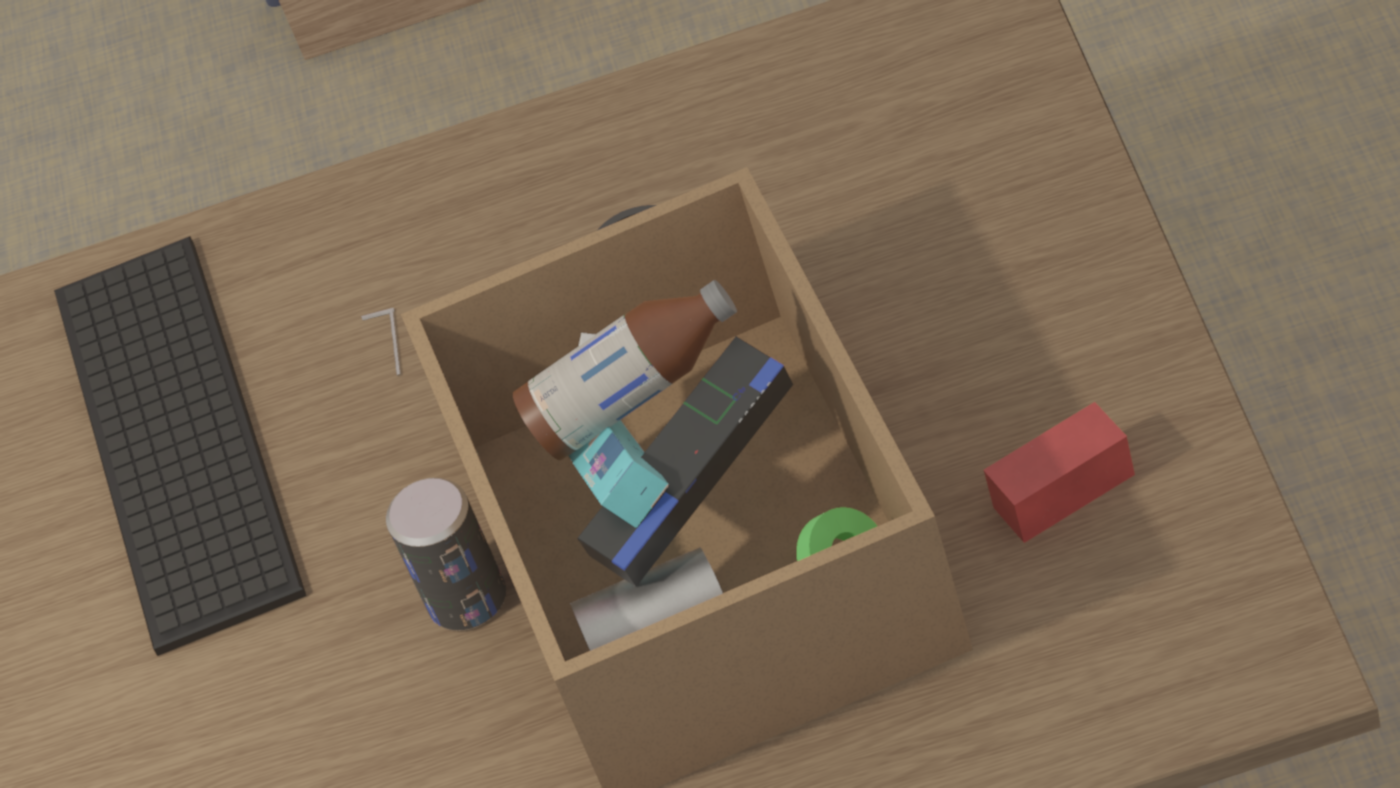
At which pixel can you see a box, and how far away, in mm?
(692,457), 2722 mm

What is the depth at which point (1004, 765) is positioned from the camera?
266.6 cm

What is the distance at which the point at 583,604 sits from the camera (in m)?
2.731

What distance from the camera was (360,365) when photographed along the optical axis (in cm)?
306.6

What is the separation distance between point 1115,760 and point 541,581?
0.501 metres

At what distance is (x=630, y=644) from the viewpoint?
8.527 feet

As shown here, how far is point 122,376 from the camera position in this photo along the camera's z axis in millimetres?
3097

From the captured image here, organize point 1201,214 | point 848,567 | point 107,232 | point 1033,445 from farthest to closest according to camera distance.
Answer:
1. point 107,232
2. point 1201,214
3. point 1033,445
4. point 848,567

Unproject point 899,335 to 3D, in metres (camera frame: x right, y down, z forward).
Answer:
(0.164, -0.048, 2.953)

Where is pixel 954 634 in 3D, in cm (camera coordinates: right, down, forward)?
(19.2, 18.2, 271.7)

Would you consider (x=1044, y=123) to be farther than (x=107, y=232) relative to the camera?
No

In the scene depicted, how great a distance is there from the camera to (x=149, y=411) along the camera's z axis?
10.052ft

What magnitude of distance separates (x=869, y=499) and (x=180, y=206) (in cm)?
157.1

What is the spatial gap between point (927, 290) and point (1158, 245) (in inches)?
7.60

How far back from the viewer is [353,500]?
2.972 meters

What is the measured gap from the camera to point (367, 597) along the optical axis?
2.903 metres

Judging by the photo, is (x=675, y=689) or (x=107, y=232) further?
(x=107, y=232)

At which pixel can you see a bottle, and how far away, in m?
(619,369), 2.734 m

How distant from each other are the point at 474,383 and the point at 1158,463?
556 millimetres
